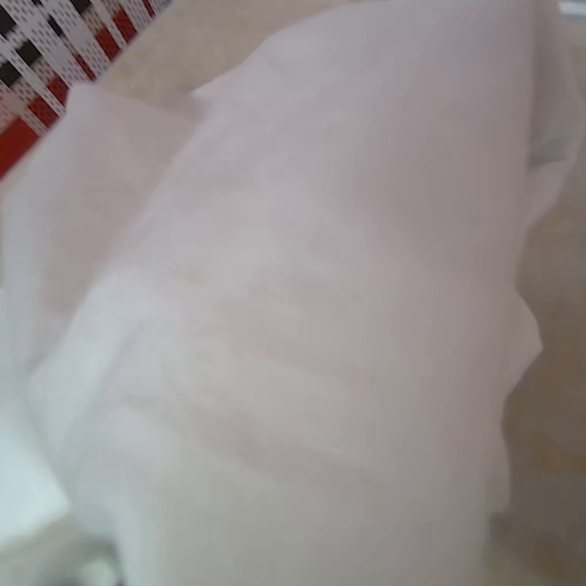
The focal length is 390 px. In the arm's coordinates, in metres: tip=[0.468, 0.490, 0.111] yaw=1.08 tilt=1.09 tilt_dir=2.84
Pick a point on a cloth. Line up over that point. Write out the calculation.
Cloth: at (201, 483)
Going straight down, the gripper lands at: (305, 496)
Gap right in the image: about -0.003 m
Gap up in the image: about -0.004 m
Image right, in the arm's axes = (cos(yaw), sin(yaw)) = (cos(1.08), sin(1.08)) = (0.471, 0.882)
Image up, in the arm's axes = (-sin(yaw), cos(yaw)) = (-0.882, 0.471)
Move = gap right * image right + gap up * image up = -0.003 * (0.471, 0.882) + (-0.004) * (-0.882, 0.471) = (0.002, -0.005) m
Goal = tip + move = (0.468, 0.490) + (0.002, -0.005) = (0.470, 0.485) m
Distance to move = sqrt(0.002^2 + (-0.005)^2) = 0.005 m
Lined up before moving (within 0.02 m)? 0.005 < 0.02, so yes
